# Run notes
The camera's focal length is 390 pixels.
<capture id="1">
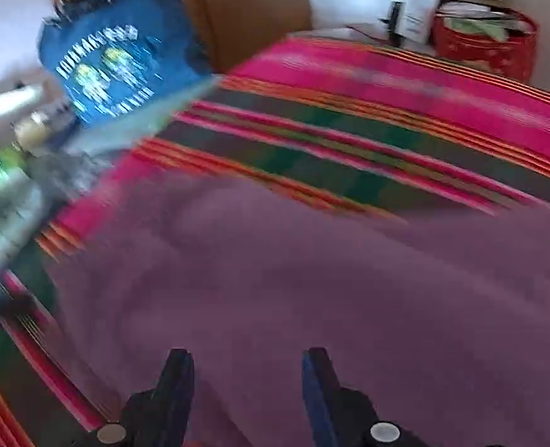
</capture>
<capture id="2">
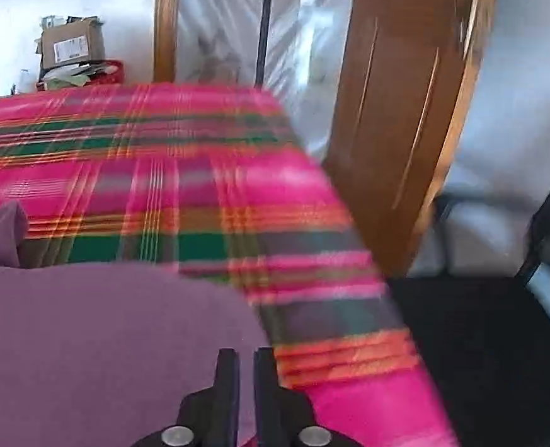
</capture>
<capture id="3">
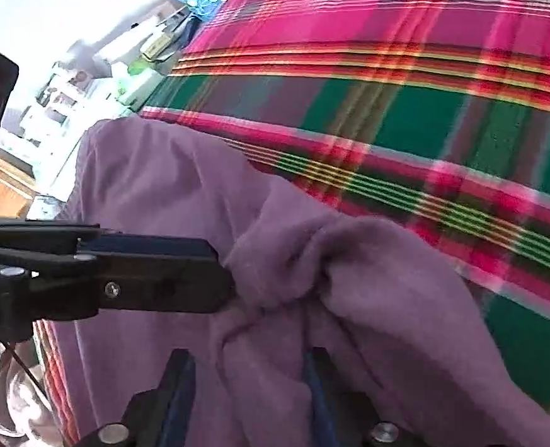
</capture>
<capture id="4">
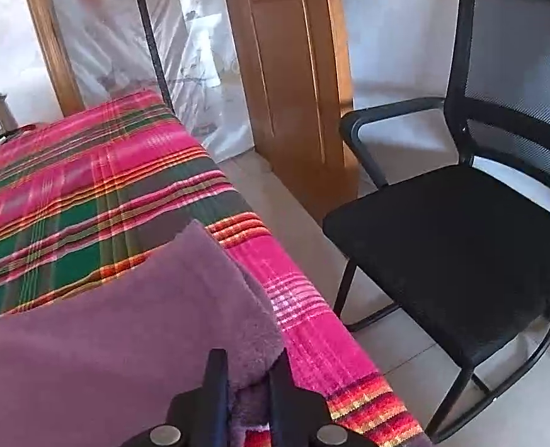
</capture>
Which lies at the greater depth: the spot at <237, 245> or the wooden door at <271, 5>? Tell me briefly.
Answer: The wooden door at <271, 5>, I'd say.
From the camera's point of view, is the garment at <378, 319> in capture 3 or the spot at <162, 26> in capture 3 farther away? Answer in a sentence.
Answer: That's the spot at <162, 26> in capture 3.
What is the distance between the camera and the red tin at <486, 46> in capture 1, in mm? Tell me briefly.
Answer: Close to 821 millimeters.
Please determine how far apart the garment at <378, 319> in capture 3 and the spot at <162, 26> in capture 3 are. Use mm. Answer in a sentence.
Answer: That's roughly 914 millimeters.
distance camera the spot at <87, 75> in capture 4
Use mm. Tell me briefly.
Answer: Depth: 1549 millimeters.
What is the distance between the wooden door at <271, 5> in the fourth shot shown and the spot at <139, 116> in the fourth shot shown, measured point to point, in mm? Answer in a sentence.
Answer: I'd say 883 millimeters.
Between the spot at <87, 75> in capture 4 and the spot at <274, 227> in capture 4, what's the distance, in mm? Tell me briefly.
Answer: Just about 1114 millimeters.
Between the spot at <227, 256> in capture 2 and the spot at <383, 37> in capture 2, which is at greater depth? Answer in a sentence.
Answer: The spot at <383, 37> in capture 2 is further away.
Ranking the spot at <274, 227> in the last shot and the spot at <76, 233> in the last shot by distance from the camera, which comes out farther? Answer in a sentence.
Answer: I think the spot at <274, 227> in the last shot.
